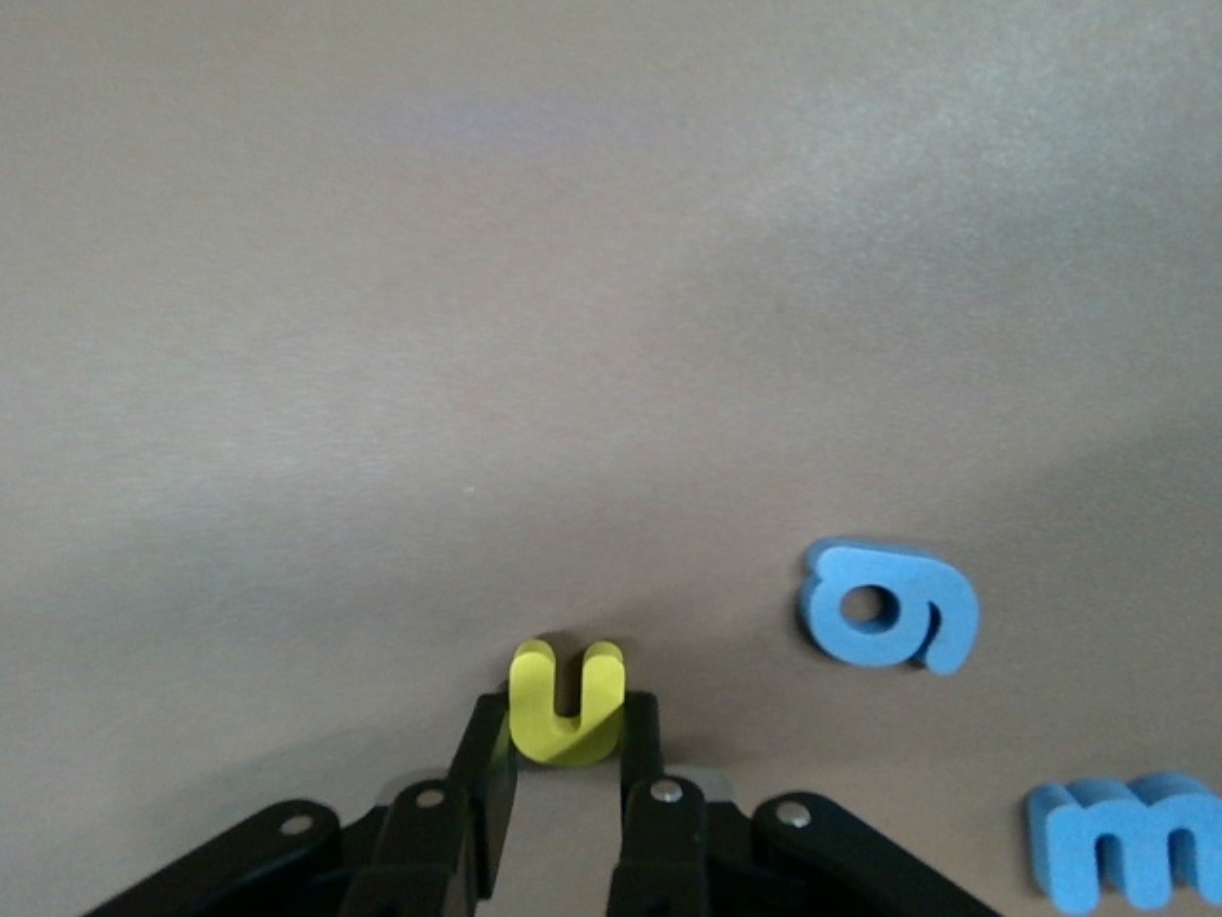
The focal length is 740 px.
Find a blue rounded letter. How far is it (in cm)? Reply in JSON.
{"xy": [892, 604], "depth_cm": 15.1}
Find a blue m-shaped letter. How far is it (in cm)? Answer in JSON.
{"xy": [1129, 841], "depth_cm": 14.9}
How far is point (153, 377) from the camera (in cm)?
16.1
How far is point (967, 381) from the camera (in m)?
0.147
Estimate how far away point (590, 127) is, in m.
0.147
